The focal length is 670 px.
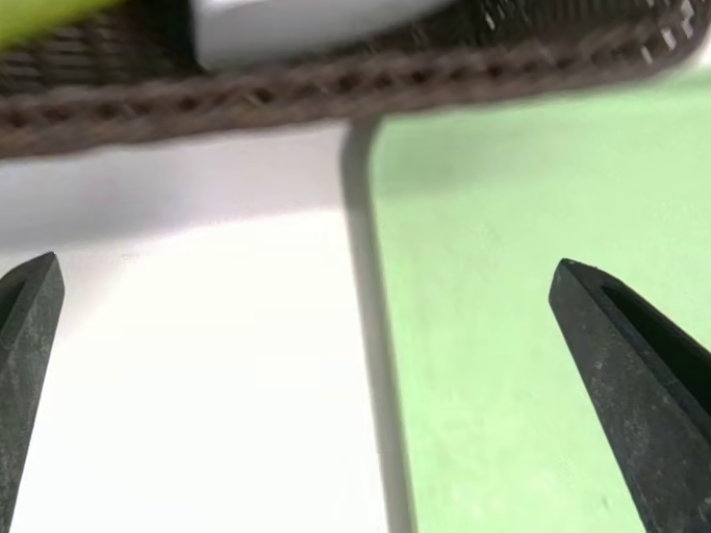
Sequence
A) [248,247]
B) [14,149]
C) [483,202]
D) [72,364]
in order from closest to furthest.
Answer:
[14,149]
[72,364]
[248,247]
[483,202]

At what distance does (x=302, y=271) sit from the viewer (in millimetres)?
281

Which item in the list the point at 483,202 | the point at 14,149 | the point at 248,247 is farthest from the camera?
the point at 483,202

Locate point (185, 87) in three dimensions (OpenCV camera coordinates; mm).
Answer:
(-45, -47, 174)

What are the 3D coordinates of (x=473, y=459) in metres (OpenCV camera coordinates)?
(0.048, 0.081, 0.287)

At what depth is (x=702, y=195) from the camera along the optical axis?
0.330 metres

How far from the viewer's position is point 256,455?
26.6 cm

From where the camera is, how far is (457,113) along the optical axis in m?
0.305

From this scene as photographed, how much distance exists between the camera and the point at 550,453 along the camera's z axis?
0.296 meters

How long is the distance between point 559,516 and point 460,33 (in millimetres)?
208

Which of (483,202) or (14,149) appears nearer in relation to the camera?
(14,149)

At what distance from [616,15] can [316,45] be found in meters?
0.102

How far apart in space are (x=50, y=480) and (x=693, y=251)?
294mm

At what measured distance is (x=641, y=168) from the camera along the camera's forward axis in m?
0.324

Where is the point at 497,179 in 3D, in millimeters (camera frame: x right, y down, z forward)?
(60, -37, 306)

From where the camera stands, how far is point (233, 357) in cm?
26.9

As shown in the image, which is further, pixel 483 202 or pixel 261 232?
pixel 483 202

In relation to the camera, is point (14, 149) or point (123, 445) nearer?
point (14, 149)

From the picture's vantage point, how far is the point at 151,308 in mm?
263

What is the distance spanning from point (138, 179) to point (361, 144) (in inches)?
3.77

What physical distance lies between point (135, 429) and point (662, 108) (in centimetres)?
27.3

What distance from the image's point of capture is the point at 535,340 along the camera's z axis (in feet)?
0.986

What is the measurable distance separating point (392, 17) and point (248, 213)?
9.4 cm
